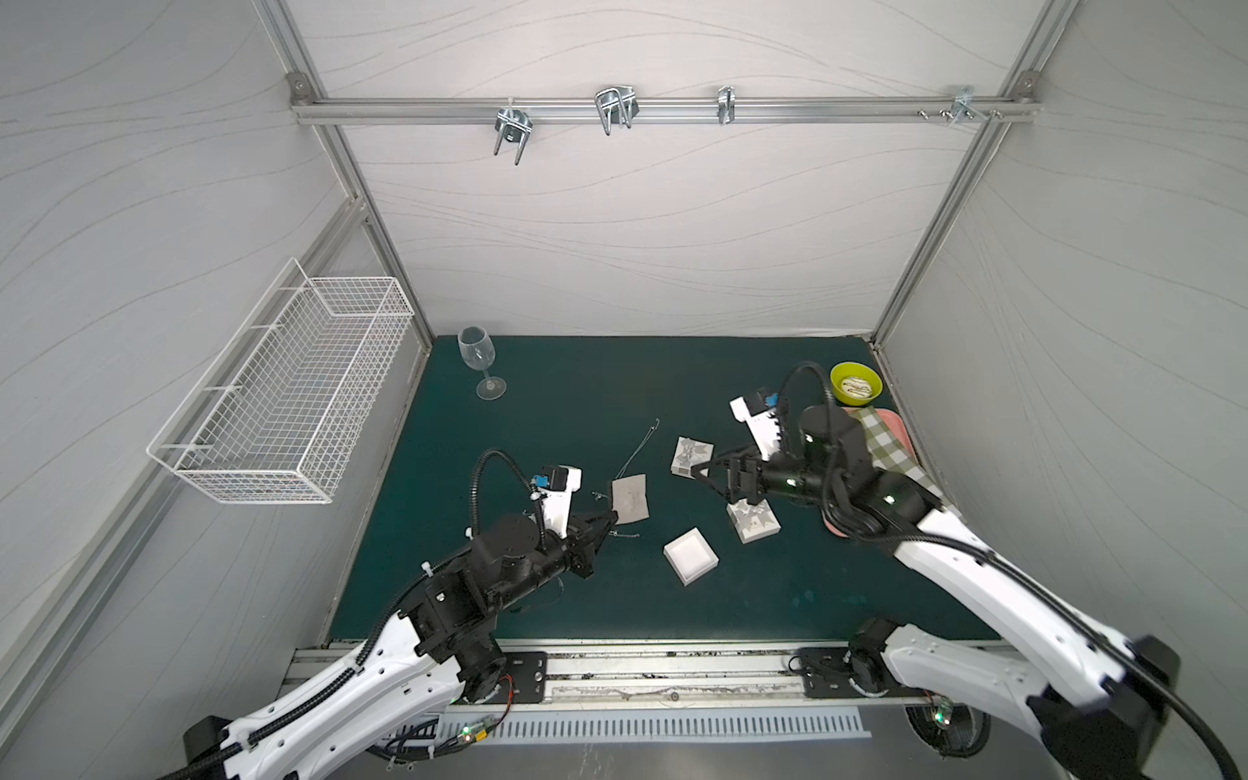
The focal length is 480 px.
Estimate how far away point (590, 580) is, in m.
0.623
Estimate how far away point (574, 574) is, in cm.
64.0
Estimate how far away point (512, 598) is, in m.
0.578
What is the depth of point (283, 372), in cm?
71.9
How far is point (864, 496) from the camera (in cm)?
53.9
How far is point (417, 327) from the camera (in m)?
1.198
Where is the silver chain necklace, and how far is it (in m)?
(629, 461), 1.012 m
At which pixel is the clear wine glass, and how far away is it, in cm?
(476, 344), 98.8 cm
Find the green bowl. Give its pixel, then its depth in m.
(853, 384), 1.107 m
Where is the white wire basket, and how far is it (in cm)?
(282, 410), 70.1 cm
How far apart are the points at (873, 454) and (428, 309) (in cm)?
109.6
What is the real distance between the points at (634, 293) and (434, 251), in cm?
45.9
